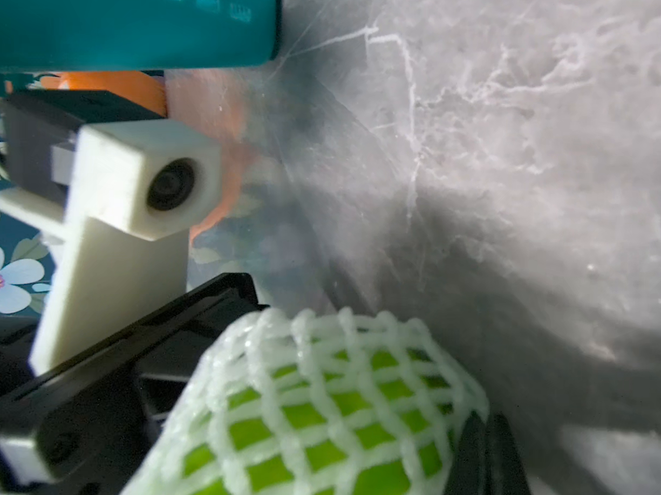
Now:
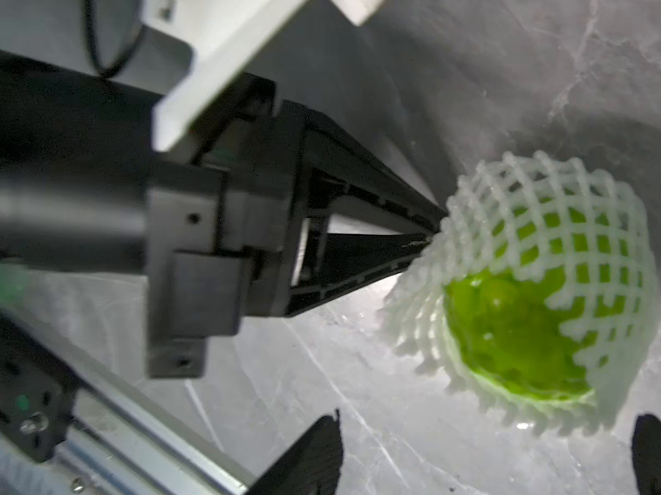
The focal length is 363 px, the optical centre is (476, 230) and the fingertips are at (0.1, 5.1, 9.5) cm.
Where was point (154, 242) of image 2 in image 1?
out of view
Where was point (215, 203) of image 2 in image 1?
out of view
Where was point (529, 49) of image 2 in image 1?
[378, 151]
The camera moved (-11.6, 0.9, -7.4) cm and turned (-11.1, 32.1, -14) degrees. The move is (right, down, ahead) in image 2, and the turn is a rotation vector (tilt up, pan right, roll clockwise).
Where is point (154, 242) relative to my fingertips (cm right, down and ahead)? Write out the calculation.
In image 1: out of view, so can't triangulate
Estimated depth ≈ 8.7 cm
Right of the camera = (x - centre x) * depth / focal length = (154 - 476) * 8.7 / 363 = -7.7 cm
Down from the camera = (y - centre y) * depth / focal length = (242 - 230) * 8.7 / 363 = 0.3 cm
From the fingertips = (right, down, depth) - fingertips = (-7.7, 0.3, 8.7) - (0.1, 5.1, 9.5) = (-7.8, -4.8, -0.8) cm
Would the fingertips close on that exact spot? no
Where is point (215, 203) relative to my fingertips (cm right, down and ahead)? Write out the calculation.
In image 1: out of view, so can't triangulate
Estimated depth ≈ 9.0 cm
Right of the camera = (x - centre x) * depth / focal length = (215 - 476) * 9.0 / 363 = -6.5 cm
Down from the camera = (y - centre y) * depth / focal length = (203 - 230) * 9.0 / 363 = -0.7 cm
From the fingertips = (right, down, depth) - fingertips = (-6.5, -0.7, 9.0) - (0.1, 5.1, 9.5) = (-6.6, -5.8, -0.5) cm
Would the fingertips close on that exact spot? no
